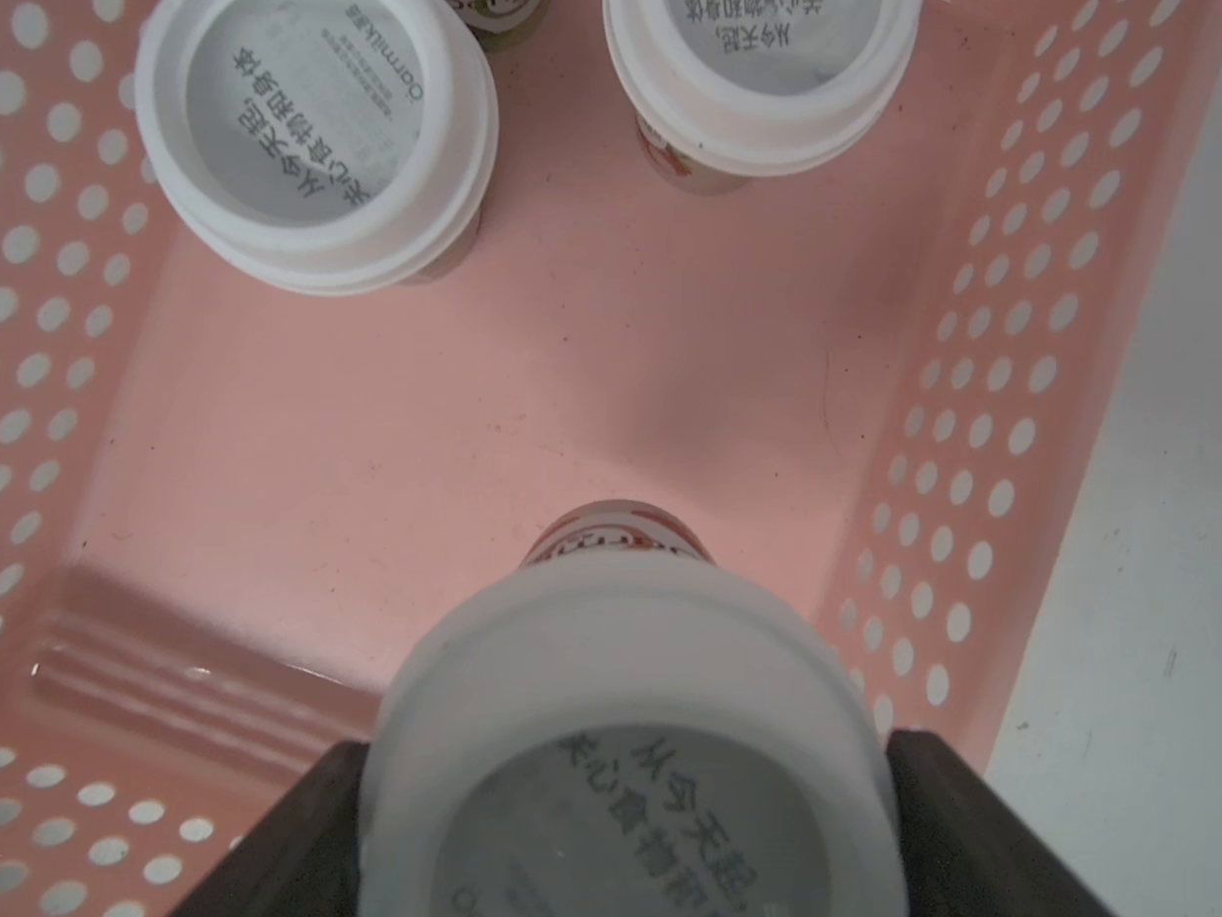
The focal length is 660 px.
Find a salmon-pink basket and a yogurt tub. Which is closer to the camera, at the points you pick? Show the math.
Salmon-pink basket: at (129, 496), depth ≈ 21.1 cm
Yogurt tub: at (320, 122), depth ≈ 14.0 cm
Depths: 14.0 < 21.1
Closer to the camera: yogurt tub
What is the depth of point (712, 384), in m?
0.222
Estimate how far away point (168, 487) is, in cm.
21.1
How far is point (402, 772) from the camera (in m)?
0.076
